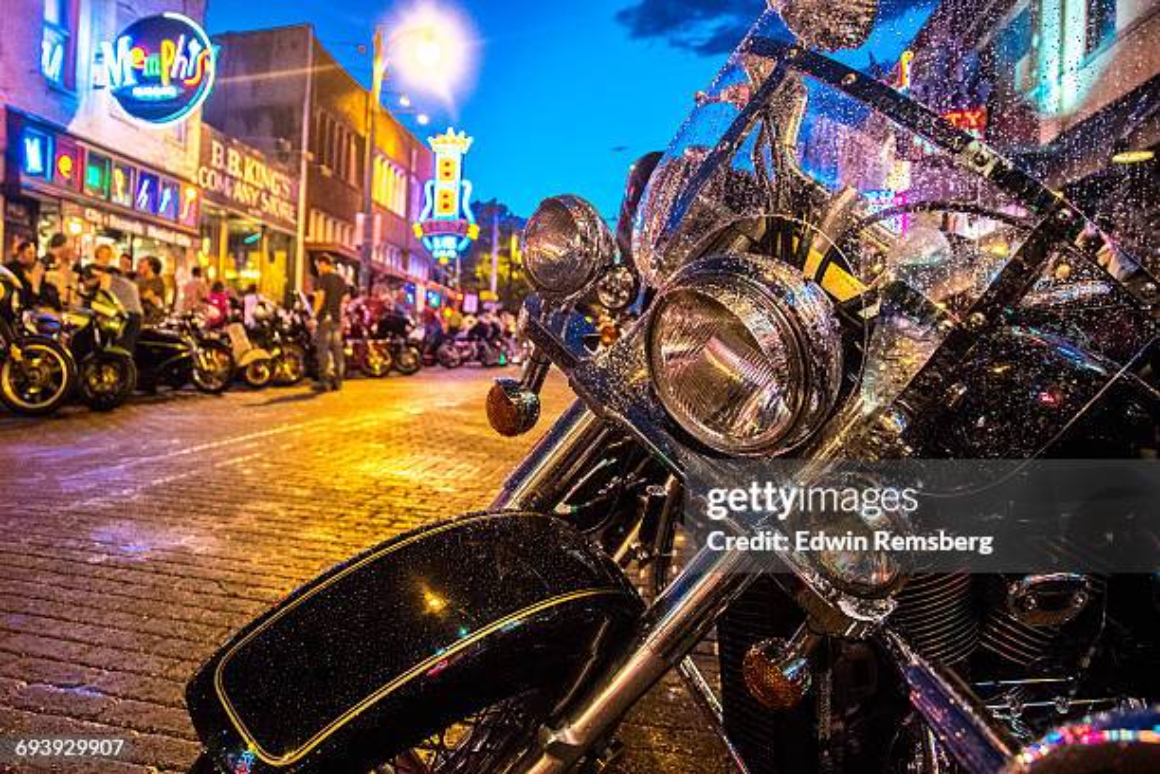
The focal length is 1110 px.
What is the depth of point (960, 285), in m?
1.018
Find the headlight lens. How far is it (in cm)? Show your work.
Position in the image: (745, 355)
Opposite edges: (679, 274), (808, 435)
Size in the image = sqrt((808 - 679)^2 + (435 - 274)^2) = 206 px
True size ≈ 18.4 cm
Distance from the camera = focal length * true size / size in the image = 1110 * 18.4 / 206 = 99.1 cm
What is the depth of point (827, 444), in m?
0.995
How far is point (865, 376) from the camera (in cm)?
99.7
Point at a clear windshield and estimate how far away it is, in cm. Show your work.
Position in the image: (872, 219)
Opposite edges: (687, 124), (1138, 351)
Size in the image = sqrt((1138 - 687)^2 + (351 - 124)^2) = 505 px
True size ≈ 47.2 cm
Distance from the camera = focal length * true size / size in the image = 1110 * 47.2 / 505 = 103.7 cm
